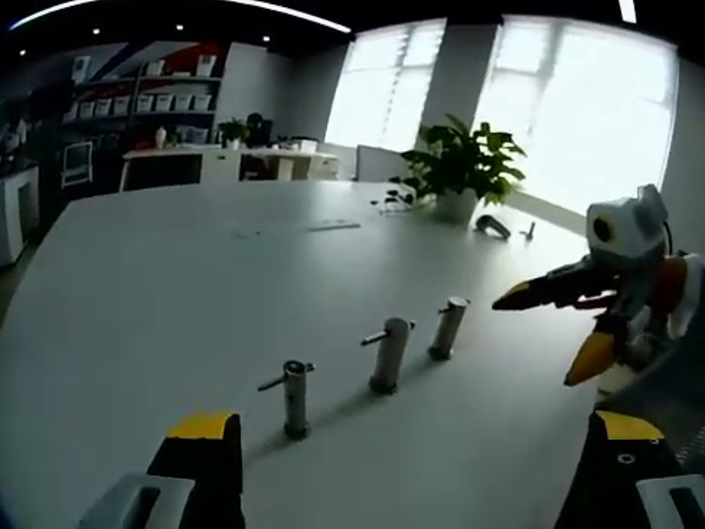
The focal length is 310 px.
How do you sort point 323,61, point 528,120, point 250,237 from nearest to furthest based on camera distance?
point 250,237
point 528,120
point 323,61

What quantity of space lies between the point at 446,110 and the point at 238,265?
2958mm

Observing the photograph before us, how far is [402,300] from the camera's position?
1.316ft

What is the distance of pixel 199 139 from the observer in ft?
14.329

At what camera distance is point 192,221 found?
58.2 cm

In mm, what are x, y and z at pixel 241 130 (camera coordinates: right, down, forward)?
(-1272, -1465, 2995)

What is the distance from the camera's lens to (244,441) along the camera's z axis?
17.6 centimetres

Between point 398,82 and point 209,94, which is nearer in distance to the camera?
point 398,82

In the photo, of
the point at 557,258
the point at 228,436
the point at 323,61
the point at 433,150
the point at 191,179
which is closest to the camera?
the point at 228,436

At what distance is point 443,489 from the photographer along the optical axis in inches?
6.12

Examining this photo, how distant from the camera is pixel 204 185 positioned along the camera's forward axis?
3.067 feet

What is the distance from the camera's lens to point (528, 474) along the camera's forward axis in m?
0.160

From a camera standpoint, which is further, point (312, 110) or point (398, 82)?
point (312, 110)

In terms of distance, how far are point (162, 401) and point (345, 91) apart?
4572 mm

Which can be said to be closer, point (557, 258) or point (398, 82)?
point (557, 258)

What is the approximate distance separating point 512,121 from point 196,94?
474.3cm

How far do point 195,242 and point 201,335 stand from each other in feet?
0.869

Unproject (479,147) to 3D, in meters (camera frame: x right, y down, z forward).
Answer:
(0.398, -0.391, 0.886)

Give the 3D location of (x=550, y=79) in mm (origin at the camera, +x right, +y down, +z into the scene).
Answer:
(1589, -1656, 1870)

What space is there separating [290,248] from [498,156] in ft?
2.399

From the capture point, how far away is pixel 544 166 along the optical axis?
208.6 cm

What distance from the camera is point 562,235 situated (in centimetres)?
130.9

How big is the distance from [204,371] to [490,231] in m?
0.969
